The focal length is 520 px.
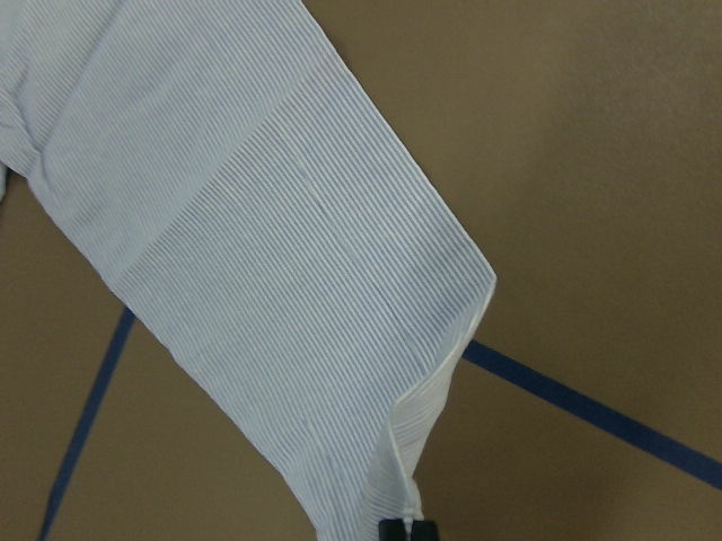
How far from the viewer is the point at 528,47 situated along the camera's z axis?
9.32 inches

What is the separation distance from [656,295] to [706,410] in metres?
0.050

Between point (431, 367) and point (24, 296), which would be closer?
point (431, 367)

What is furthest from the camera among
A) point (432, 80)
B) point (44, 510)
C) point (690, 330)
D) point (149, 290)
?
point (44, 510)

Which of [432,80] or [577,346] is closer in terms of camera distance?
[577,346]

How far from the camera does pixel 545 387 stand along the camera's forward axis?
0.754ft

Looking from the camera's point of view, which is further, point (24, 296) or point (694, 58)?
point (24, 296)

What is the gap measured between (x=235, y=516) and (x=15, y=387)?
0.548ft

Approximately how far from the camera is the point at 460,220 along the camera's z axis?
0.244 m

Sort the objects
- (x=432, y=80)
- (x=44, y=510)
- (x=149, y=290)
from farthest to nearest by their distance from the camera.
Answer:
1. (x=44, y=510)
2. (x=149, y=290)
3. (x=432, y=80)

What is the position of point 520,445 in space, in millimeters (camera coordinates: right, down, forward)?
(70, 79, 232)

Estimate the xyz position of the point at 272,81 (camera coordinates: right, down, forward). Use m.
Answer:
(-0.047, -0.098, 0.272)

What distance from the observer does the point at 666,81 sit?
21.9cm

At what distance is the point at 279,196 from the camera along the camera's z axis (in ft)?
0.886

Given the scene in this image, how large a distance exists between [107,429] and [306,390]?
129mm

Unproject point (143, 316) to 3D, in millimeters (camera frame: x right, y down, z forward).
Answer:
(-124, 27, 295)

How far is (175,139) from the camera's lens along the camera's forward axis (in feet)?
0.953

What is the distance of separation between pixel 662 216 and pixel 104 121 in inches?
11.71

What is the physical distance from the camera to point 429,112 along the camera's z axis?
9.84 inches

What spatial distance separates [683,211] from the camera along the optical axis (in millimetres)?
216

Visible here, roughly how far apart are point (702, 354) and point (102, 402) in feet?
1.006

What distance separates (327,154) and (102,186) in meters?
0.141

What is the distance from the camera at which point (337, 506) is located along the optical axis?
251 mm
